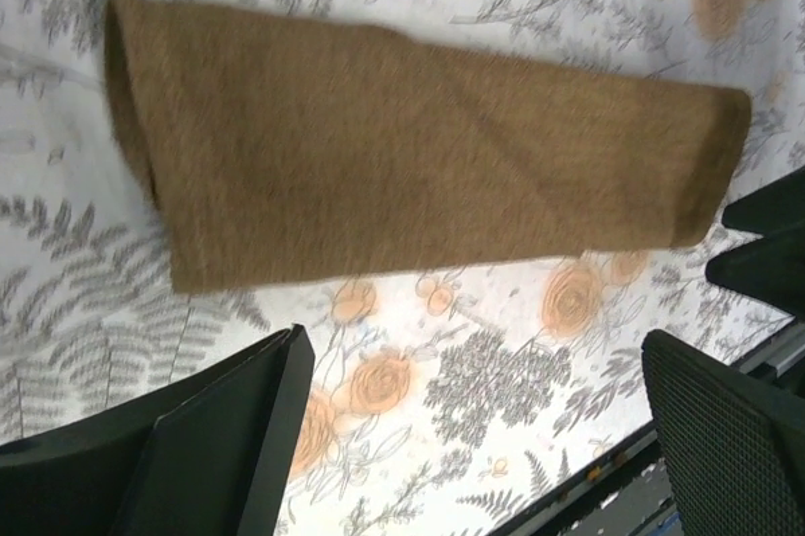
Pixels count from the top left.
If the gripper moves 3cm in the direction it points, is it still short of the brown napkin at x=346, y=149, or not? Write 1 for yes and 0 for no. 1
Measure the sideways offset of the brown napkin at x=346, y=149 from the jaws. left: 4cm
